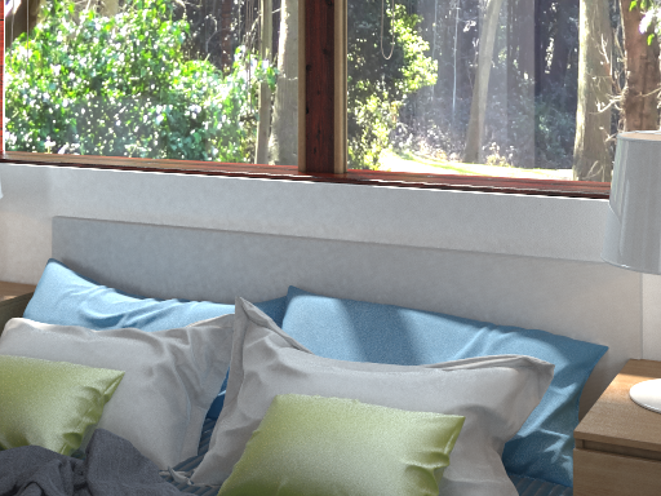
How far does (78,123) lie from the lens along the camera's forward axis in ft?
12.6

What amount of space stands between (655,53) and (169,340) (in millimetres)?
1486

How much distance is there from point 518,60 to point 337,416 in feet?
3.85

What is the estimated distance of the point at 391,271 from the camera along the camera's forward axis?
3.21 metres

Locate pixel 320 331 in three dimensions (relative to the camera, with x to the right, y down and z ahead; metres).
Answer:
(-0.03, 0.21, 3.10)

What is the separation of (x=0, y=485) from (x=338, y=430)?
2.27ft

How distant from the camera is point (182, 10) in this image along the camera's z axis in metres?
3.58

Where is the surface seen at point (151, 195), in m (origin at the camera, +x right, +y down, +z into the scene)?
(-0.56, -0.16, 3.57)

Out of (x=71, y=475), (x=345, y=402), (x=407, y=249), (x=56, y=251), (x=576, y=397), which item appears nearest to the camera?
(x=71, y=475)

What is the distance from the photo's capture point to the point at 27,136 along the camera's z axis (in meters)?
3.93

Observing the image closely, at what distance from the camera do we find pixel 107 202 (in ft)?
12.0

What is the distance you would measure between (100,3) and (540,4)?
151 cm

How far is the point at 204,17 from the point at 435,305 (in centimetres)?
118

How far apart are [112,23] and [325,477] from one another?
188cm

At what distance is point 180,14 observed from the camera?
3.59m

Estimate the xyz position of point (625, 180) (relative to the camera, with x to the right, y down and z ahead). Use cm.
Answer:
(65, -15, 249)

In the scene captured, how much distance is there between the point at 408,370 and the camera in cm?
276

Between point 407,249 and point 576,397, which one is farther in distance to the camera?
point 407,249

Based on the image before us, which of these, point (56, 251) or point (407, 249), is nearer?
point (407, 249)

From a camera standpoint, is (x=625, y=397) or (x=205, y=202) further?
(x=205, y=202)

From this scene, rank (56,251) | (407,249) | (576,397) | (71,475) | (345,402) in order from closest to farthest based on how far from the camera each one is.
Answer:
(71,475) < (345,402) < (576,397) < (407,249) < (56,251)

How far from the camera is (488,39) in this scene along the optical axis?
124 inches

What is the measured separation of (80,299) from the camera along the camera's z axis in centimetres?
340
